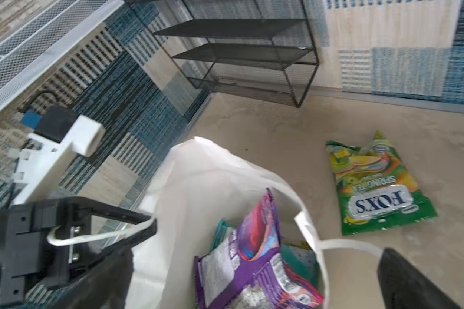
> When the purple packet at (253, 297) is moved to the green packet at (384, 202), does it go right or left in the photo?
Right.
> Would the gripper's fingertips be short of the purple packet at (253, 297) after a 6 centimeters push forward?
Yes.
> Answer farther or closer: relative to the camera, which way must the purple packet at (253, 297) move to reach the green packet at (384, 202)?
Farther.
> Toward the purple packet at (253, 297), does the green packet at (384, 202) need to move up or down in the image?
Down.
